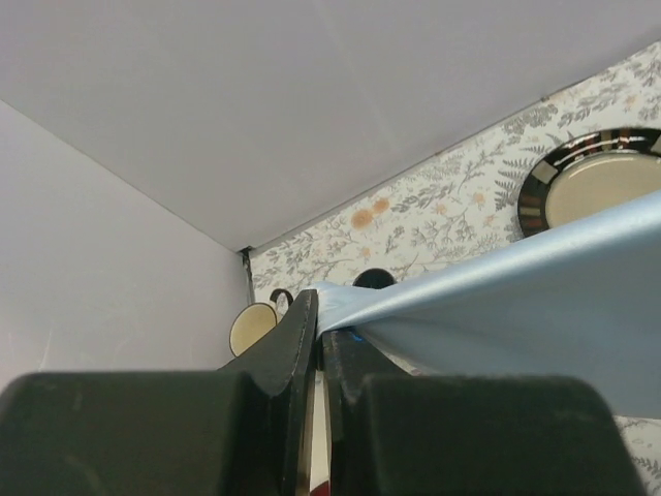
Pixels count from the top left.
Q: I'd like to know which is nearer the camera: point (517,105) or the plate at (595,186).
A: plate at (595,186)
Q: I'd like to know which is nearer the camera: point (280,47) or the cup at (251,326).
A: point (280,47)
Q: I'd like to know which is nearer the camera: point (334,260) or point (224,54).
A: point (224,54)
